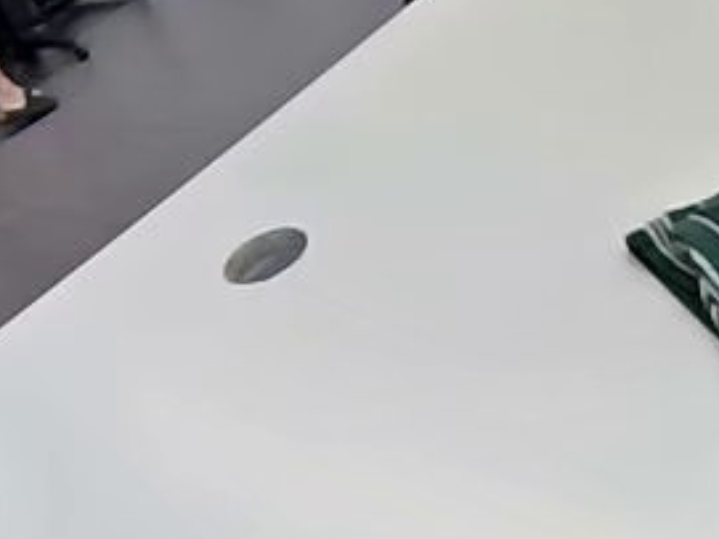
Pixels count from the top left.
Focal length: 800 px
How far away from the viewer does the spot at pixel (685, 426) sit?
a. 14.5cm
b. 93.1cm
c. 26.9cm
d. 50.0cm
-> c
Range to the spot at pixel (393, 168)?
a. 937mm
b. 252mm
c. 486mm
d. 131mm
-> c
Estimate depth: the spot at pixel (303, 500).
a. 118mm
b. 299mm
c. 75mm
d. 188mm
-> b
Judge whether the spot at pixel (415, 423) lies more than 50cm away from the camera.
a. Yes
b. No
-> b
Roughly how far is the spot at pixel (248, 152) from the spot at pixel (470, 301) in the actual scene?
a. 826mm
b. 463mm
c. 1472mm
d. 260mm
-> d
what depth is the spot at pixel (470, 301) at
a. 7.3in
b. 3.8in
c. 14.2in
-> c
